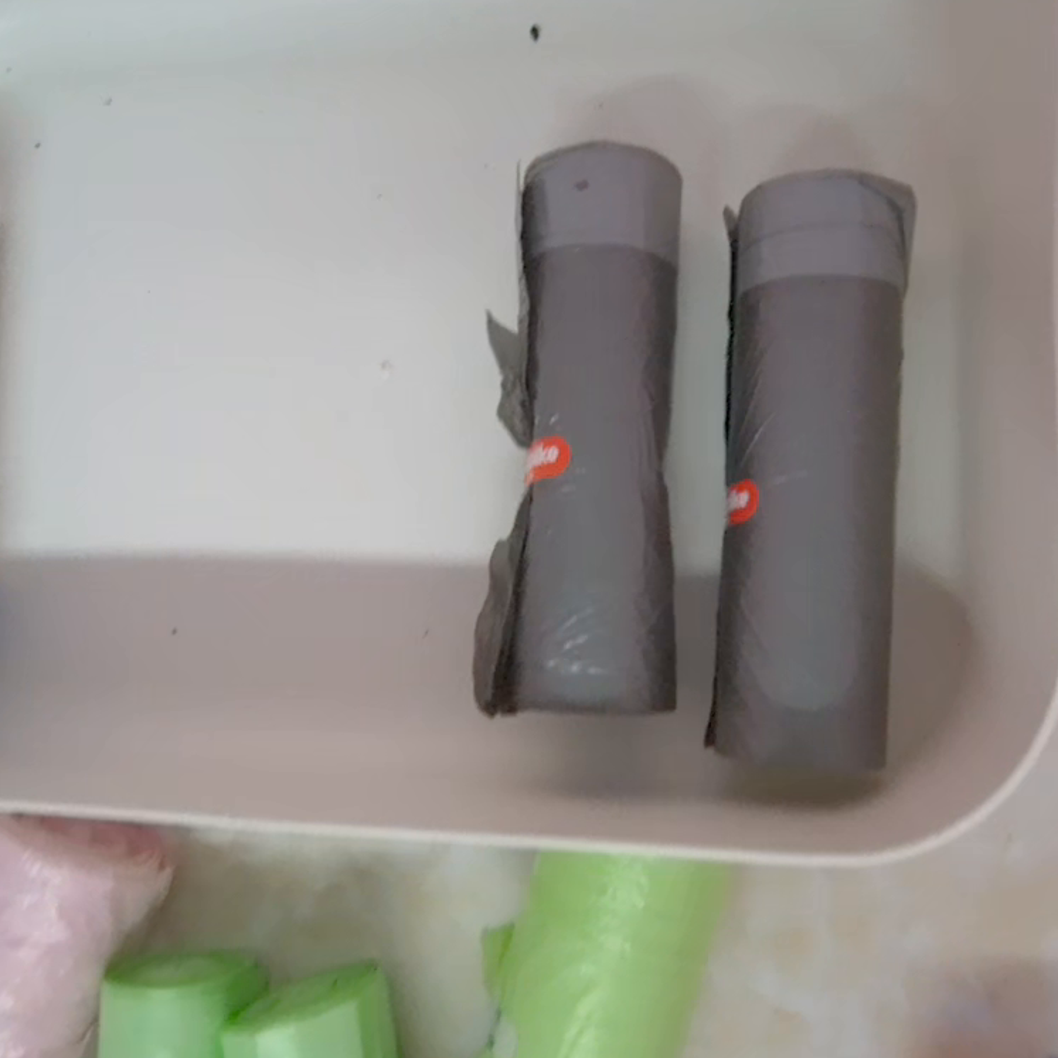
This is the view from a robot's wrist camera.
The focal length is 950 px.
Pushing the grey roll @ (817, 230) rightward: does that bring it nearer the image centre? Answer: no
If the picture stays fixed, which way must the frame move to put the grey roll in the centre, left or right? Answer: right
